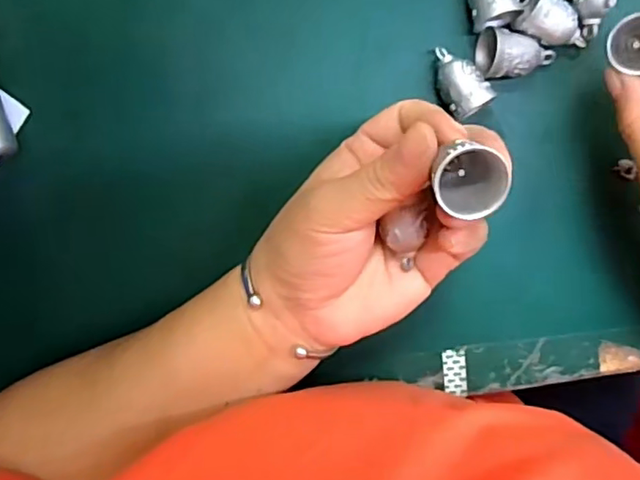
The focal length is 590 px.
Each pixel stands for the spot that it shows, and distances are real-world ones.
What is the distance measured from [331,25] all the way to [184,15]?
77 mm

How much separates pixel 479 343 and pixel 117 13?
0.263 meters

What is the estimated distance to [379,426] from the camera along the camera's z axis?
0.241 m

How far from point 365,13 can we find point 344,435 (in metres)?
0.207

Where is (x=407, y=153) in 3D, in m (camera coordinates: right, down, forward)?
(0.031, -0.030, 0.206)

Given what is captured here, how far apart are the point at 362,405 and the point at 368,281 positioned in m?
0.055

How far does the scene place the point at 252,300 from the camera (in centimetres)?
25.2

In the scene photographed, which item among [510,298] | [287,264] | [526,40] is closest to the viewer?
[287,264]

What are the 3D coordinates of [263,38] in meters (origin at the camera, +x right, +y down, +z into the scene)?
(-0.029, -0.105, 0.306)

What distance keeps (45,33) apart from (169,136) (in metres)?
0.081

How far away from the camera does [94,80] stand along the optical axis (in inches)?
12.22

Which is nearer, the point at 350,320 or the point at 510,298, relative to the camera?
the point at 350,320

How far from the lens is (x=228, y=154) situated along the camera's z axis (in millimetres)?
314

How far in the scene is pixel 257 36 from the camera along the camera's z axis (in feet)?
1.005

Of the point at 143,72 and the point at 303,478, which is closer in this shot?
the point at 303,478

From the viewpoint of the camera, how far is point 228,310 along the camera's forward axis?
0.259 metres

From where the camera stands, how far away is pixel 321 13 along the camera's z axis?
30.3 cm

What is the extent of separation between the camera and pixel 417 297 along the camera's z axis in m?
0.257

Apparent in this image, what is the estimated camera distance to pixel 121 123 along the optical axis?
0.315m

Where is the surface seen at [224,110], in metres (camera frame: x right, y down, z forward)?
(-0.051, -0.069, 0.312)

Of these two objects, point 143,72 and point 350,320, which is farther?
point 143,72

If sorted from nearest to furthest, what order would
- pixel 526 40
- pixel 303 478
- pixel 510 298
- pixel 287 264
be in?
1. pixel 303 478
2. pixel 287 264
3. pixel 526 40
4. pixel 510 298

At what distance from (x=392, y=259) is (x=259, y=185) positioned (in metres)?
0.096
